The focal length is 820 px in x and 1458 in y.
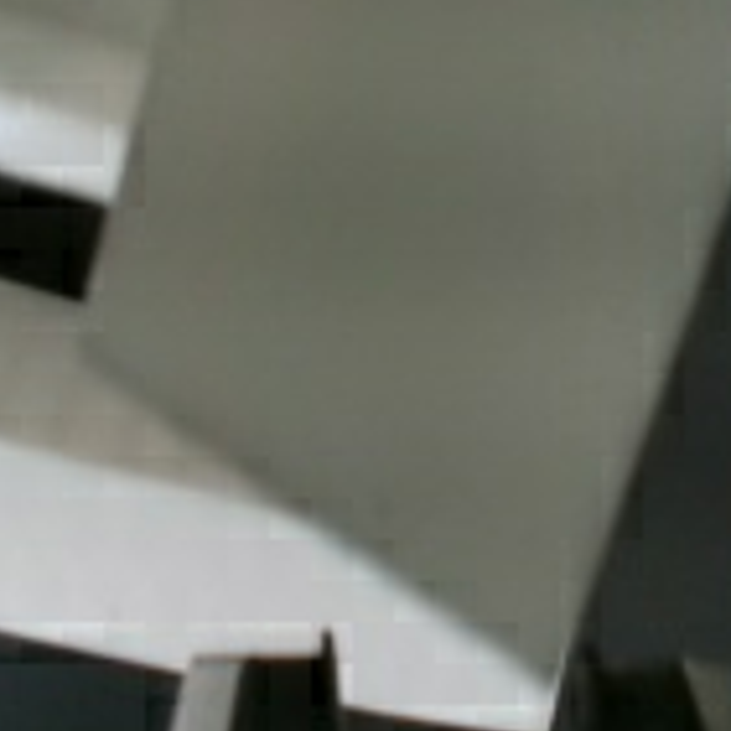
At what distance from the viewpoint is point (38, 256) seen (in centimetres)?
14.7

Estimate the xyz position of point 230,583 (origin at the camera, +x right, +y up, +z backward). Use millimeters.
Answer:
(-22, -20, -137)

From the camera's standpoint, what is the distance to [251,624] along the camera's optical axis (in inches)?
5.46

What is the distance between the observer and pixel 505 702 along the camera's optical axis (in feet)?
0.479

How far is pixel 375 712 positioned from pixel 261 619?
0.166ft

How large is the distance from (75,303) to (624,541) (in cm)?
11.2

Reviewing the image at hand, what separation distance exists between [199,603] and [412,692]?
0.037 metres

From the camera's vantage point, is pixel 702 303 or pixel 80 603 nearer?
pixel 80 603

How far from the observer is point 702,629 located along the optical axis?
17.8 cm

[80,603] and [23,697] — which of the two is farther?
[23,697]

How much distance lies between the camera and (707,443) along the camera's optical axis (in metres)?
0.166

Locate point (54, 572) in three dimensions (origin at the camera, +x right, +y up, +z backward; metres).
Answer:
(-0.050, -0.019, -0.136)

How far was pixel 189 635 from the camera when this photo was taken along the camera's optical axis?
140mm

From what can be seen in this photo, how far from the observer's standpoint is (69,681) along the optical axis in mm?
175

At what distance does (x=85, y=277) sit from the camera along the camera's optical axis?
14.7cm

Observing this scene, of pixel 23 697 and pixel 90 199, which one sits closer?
pixel 90 199

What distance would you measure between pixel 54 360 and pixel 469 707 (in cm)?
7.8

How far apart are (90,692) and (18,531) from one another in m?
0.049

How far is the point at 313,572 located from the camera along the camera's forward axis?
13.7cm

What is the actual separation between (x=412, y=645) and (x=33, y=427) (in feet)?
0.211

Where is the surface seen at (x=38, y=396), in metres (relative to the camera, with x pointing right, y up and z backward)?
(-0.052, -0.003, -0.134)
